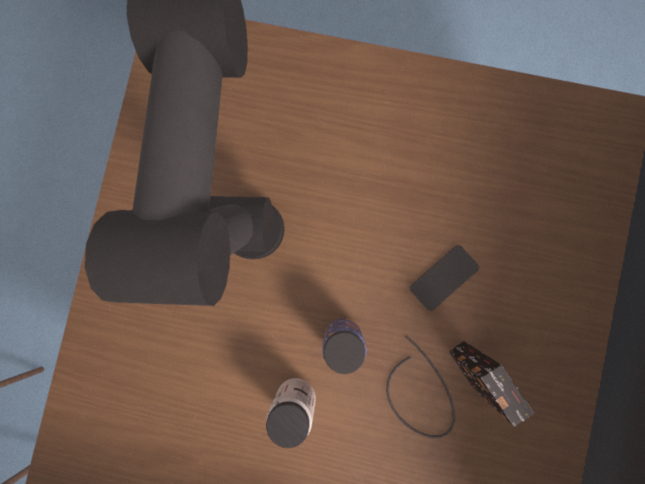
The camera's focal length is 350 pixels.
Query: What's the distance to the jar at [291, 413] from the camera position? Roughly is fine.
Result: 627 millimetres
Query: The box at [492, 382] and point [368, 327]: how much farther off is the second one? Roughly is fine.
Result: 184 millimetres
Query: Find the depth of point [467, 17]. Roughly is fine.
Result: 1716 millimetres
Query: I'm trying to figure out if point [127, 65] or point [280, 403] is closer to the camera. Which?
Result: point [280, 403]
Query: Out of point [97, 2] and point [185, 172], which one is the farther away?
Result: point [97, 2]
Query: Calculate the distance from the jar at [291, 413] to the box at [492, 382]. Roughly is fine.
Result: 346 millimetres
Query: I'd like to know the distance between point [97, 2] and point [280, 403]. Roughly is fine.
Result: 2198 millimetres
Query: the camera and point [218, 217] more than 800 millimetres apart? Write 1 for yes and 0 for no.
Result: 0
